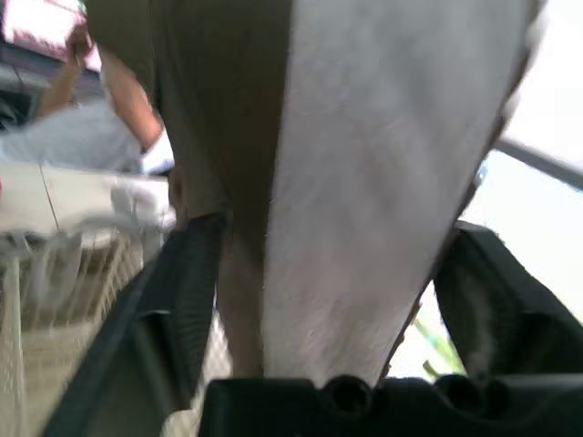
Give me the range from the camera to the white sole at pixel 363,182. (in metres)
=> 0.073
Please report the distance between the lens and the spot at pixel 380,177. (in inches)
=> 2.9
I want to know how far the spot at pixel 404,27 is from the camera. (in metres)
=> 0.067
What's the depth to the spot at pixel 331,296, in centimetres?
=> 8.4
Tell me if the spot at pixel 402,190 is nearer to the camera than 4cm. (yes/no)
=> no
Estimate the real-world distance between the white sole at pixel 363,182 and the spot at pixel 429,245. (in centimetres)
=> 2.4
